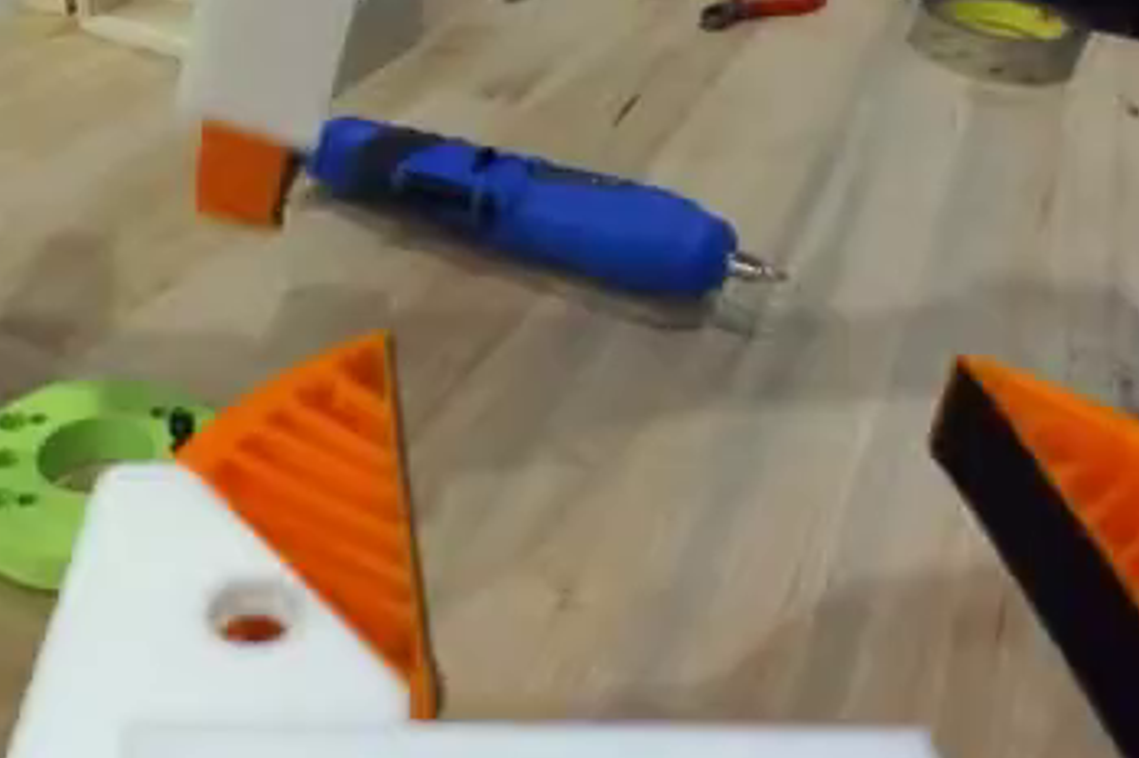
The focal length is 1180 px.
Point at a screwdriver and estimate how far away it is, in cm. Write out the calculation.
Pixel: (580, 222)
Opposite edges: (533, 261), (560, 167)
Size in the image = √((560 - 533)² + (261 - 167)²) = 98 px
True size ≈ 4.3 cm
Distance from the camera = focal length · true size / size in the image = 1180 · 4.3 / 98 = 51.8 cm
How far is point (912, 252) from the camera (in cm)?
57.5
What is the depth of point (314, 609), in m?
0.131
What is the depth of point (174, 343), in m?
0.473
